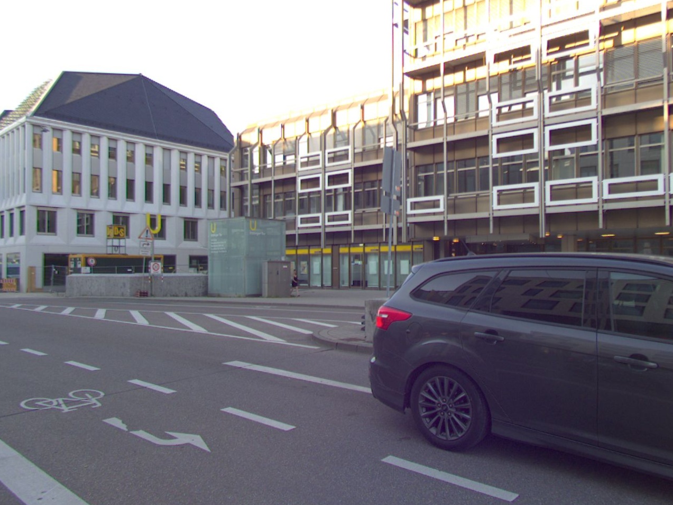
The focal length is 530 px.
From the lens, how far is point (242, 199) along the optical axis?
142ft

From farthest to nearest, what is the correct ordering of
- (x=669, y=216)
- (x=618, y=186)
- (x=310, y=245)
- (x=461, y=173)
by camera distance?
(x=310, y=245) → (x=461, y=173) → (x=618, y=186) → (x=669, y=216)

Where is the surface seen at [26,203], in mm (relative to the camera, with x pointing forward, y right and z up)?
(41087, -23697, 3631)

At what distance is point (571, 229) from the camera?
24.3m

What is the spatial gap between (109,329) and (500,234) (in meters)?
19.8

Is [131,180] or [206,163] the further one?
[206,163]

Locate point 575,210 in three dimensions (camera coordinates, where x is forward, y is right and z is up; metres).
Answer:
(23.17, 10.63, 1.80)

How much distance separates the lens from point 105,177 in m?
45.5

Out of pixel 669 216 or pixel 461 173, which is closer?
pixel 669 216

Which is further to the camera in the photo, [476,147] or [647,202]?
[476,147]

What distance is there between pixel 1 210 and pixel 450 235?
38.3 m

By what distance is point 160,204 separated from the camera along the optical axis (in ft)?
161

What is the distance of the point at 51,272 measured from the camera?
3861 cm

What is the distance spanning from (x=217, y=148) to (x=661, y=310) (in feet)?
175

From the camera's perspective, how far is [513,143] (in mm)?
26153

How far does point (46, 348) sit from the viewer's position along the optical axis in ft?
30.6

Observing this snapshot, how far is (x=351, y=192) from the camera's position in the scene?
34.4m

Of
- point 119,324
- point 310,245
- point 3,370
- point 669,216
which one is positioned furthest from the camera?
point 310,245

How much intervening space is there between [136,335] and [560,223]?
66.6ft

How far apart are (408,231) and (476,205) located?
613 centimetres

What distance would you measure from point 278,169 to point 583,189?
23121mm

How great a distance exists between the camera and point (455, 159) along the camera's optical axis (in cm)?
2807

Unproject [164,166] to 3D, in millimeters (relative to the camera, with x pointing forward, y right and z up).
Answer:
(49719, -16048, 7819)
